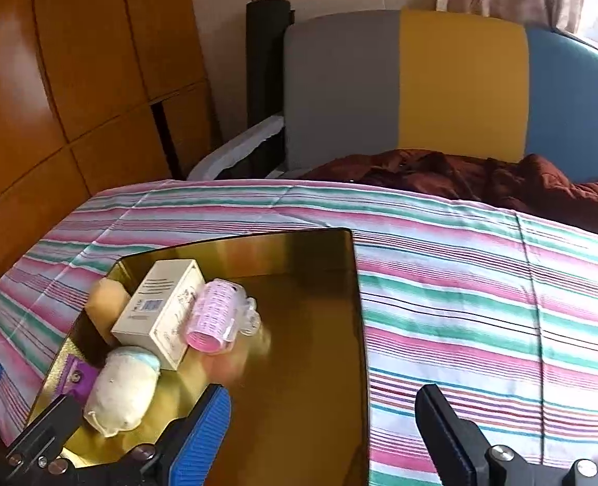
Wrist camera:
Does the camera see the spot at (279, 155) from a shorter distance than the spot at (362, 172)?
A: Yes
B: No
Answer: B: No
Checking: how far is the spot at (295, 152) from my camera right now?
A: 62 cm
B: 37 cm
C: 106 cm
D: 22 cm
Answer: C: 106 cm
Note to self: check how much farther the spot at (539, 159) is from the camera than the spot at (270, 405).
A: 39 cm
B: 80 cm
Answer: A: 39 cm
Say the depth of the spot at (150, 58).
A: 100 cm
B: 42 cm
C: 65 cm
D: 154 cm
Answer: A: 100 cm
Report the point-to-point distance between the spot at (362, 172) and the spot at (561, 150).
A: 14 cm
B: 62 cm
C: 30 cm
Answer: B: 62 cm
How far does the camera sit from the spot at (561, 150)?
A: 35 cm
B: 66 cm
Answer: B: 66 cm
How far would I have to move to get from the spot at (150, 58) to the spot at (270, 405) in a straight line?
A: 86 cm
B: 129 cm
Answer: B: 129 cm
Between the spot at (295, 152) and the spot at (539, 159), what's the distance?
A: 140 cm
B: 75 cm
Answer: B: 75 cm
